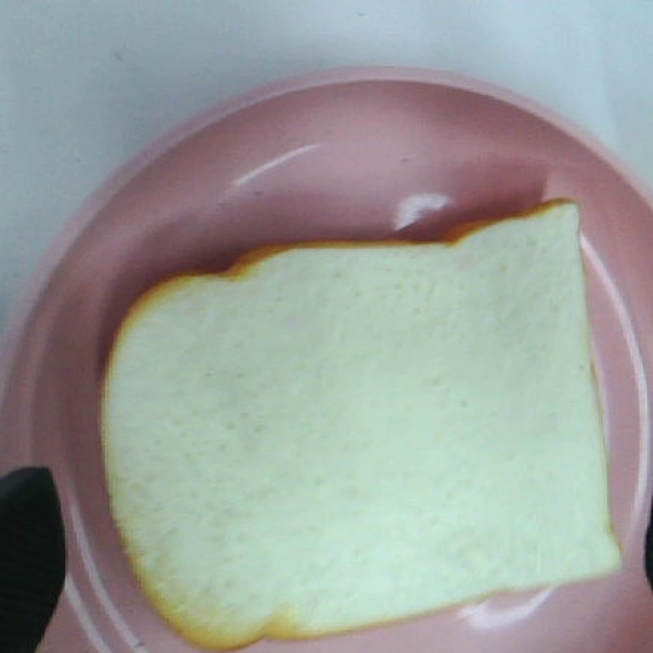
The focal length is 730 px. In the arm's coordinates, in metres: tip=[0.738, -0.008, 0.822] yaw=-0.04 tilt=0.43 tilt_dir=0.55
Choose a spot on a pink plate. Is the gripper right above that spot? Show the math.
Pink plate: pixel (353, 154)
Spot straight below the gripper: (264, 427)
Offset right in the image ≈ 0.029 m
Offset up in the image ≈ 0.067 m
Image right, in the arm's axes = (cos(yaw), sin(yaw)) = (cos(-0.04), sin(-0.04)) = (0.999, -0.040)
Image up, in the arm's axes = (-sin(yaw), cos(yaw)) = (0.040, 0.999)
Move = offset right × image right + offset up × image up = 0.029 × (0.999, -0.040) + 0.067 × (0.040, 0.999) = (0.032, 0.066) m
Goal = tip + move = (0.738, -0.008) + (0.032, 0.066) = (0.770, 0.058) m
Length of the move = √(0.032² + 0.066²) = 0.073 m
Lined up (within 0.02 m)? 0.073 ≥ 0.02, so no
